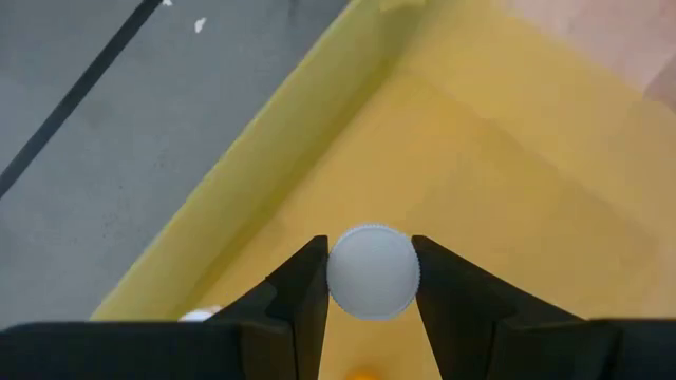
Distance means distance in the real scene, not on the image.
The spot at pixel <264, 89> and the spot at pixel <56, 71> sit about 83.6 cm from each other.
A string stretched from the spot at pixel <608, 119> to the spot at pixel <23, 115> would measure 173.5 cm.
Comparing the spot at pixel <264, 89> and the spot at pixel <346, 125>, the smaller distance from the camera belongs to the spot at pixel <346, 125>.
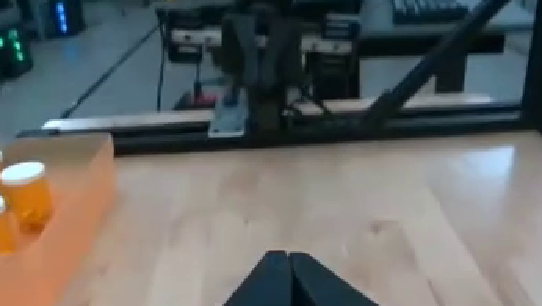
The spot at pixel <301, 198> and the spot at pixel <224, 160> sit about 15.0 cm from each other.
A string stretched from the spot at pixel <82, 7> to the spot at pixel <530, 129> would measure 480.9 cm.
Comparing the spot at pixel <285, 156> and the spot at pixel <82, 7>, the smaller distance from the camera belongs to the spot at pixel <285, 156>.
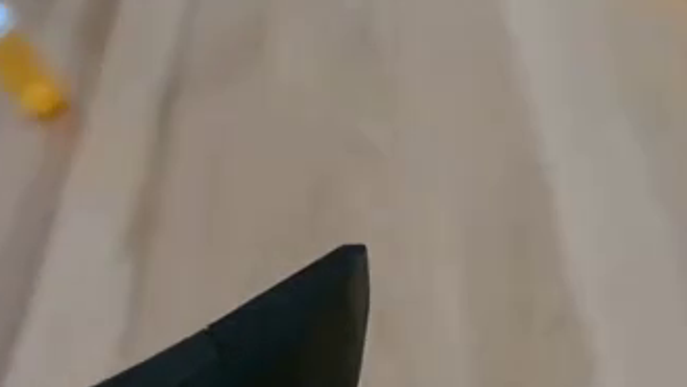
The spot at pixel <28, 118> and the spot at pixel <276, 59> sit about 13.5 cm from each other.
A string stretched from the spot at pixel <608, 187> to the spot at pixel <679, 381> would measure 9.3 cm.
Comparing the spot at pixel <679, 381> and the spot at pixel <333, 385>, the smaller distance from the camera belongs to the spot at pixel <333, 385>.
